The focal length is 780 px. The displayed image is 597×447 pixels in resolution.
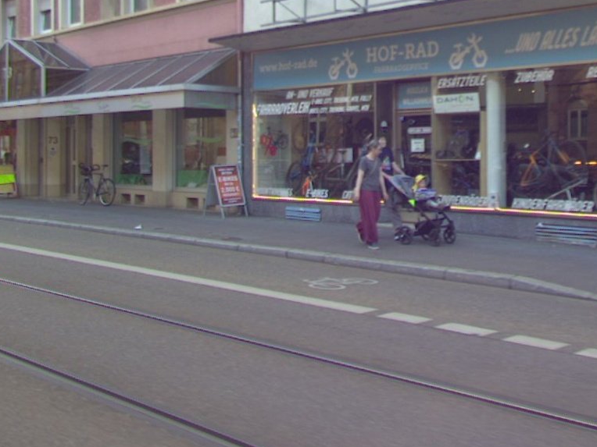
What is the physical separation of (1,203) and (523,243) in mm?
18447

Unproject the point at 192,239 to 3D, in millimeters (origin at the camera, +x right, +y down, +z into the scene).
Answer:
(-1765, 248, 13892)

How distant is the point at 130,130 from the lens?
21435mm

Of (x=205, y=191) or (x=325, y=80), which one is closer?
(x=325, y=80)

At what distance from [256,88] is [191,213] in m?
3.76

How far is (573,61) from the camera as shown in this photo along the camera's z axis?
11104 mm

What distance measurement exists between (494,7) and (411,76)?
233 cm

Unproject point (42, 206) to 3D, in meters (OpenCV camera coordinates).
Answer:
(-7.20, -0.55, 23.59)

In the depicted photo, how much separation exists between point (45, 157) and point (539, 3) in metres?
17.8

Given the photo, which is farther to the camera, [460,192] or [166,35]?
[166,35]

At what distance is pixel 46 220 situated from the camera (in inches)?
741

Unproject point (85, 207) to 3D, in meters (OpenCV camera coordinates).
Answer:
(-5.76, -0.50, 22.59)

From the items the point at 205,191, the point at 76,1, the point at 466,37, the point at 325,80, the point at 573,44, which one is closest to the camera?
the point at 573,44

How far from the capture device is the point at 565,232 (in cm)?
1148

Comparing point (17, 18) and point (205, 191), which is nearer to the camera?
point (205, 191)

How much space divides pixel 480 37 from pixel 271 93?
5.98 meters

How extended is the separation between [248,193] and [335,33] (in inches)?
174

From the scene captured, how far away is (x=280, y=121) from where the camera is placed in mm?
17355

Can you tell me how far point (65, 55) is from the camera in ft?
75.6

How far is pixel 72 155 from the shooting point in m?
24.7

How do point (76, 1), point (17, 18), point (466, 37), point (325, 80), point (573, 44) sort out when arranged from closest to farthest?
point (573, 44) → point (466, 37) → point (325, 80) → point (76, 1) → point (17, 18)

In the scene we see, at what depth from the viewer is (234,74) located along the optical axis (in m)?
17.5

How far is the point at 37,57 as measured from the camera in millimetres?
22198
